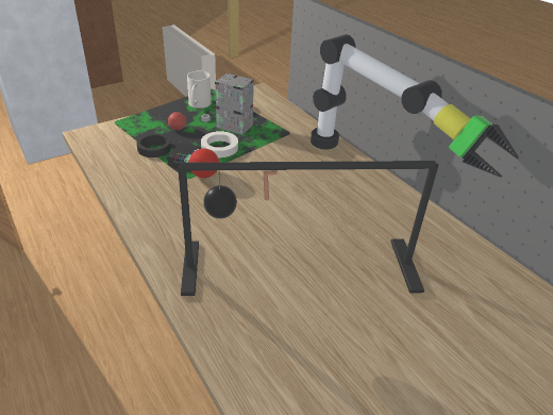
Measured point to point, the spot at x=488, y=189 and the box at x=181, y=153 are eighty-two centimetres apart.
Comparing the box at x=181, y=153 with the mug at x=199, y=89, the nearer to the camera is the box.
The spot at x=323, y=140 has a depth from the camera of one hundred fifty centimetres.
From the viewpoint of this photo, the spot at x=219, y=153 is one hundred forty-six centimetres away.
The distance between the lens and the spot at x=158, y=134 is one hundred fifty-one centimetres.
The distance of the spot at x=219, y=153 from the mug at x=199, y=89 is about thirty-two centimetres.
